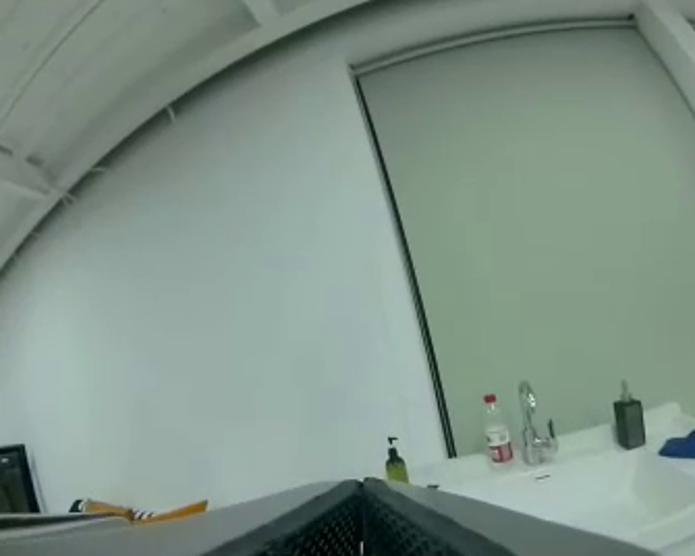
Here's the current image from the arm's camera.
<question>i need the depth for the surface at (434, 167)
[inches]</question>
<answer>52.1 inches</answer>
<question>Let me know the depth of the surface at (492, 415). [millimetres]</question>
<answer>821 millimetres</answer>
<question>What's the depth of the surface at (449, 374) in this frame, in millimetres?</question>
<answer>1118 millimetres</answer>
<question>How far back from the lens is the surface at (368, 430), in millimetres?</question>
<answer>1017 millimetres</answer>
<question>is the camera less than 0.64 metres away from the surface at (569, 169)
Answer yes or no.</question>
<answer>No</answer>
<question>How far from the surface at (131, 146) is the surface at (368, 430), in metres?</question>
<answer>2.301 metres</answer>
